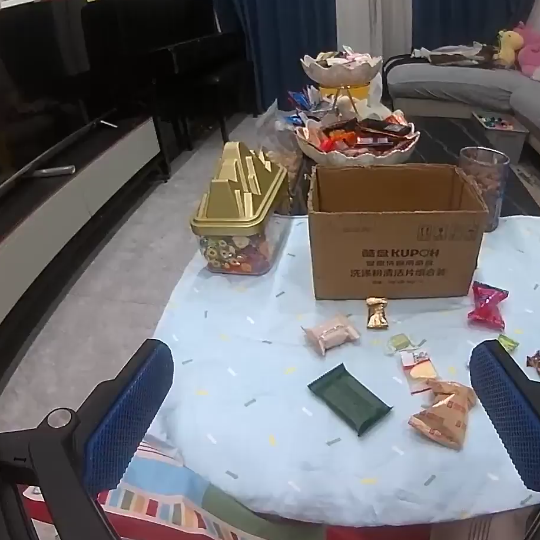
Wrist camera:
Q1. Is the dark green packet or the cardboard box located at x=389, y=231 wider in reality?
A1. the cardboard box

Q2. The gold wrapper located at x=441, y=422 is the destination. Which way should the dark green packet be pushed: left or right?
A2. right

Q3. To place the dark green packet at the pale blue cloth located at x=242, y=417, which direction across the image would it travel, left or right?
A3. left

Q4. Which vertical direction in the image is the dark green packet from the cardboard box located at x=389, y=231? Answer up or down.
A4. down

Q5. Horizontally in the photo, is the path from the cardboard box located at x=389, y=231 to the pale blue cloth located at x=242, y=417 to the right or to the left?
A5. left

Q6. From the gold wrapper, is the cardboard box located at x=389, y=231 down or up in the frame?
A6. up

